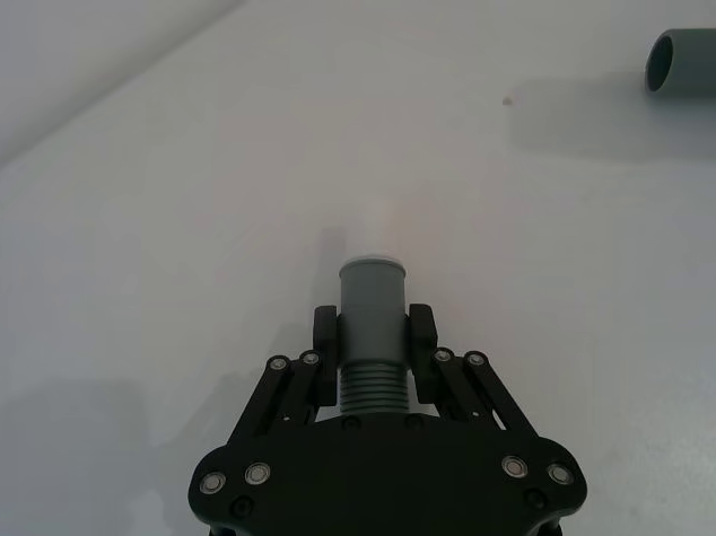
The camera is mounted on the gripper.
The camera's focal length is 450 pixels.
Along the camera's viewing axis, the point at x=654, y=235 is 6.7 inches out.
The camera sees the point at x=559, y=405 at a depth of 5.6 inches.
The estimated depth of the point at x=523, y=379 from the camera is 5.7 inches.
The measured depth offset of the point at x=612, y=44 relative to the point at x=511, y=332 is 2.7 inches.
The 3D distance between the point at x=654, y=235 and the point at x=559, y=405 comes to 3.2 inches.
